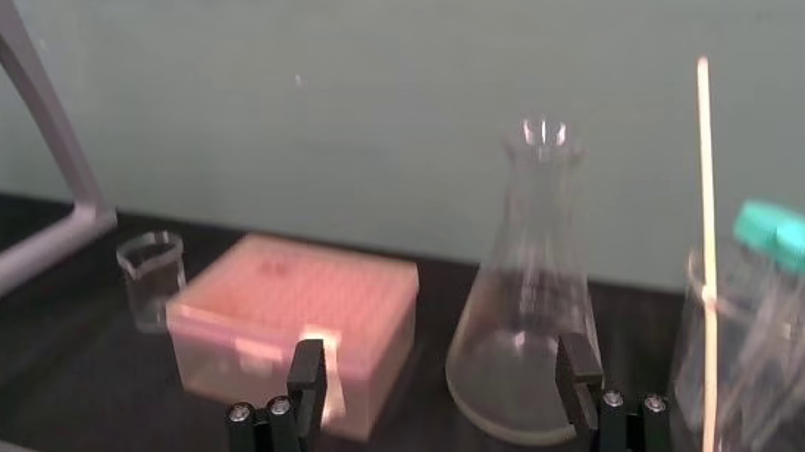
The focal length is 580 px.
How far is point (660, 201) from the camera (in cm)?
64.4
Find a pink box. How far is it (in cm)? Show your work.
Location: (272, 292)
Endpoints: (168, 310), (406, 355)
Size in the image = √((406 - 168)² + (355 - 310)²) = 242 px
Real size ≈ 13.0 cm
Depth = focal length · real size / size in the image = 580 · 13.0 / 242 = 31.2 cm
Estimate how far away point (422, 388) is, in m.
0.320
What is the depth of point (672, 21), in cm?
57.4
